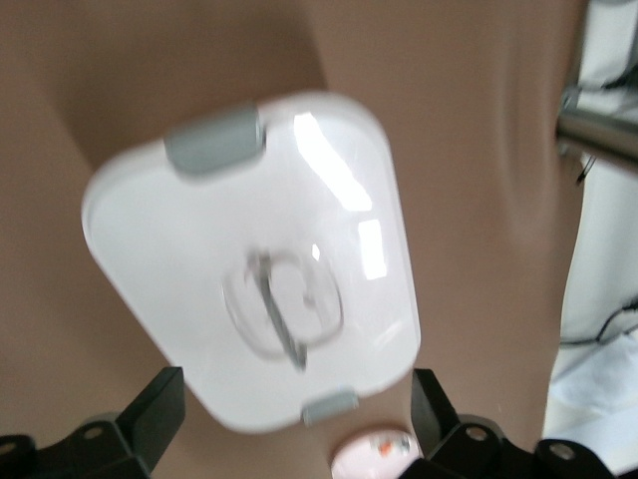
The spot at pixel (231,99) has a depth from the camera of 39 centimetres.
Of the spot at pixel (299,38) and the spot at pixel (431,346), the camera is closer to the spot at pixel (299,38).
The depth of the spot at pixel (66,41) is 34 centimetres.
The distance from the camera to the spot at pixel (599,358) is 79 centimetres.
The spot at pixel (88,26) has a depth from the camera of 33 centimetres.
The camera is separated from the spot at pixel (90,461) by 9 centimetres.
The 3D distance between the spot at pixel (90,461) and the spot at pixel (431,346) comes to 63 centimetres.
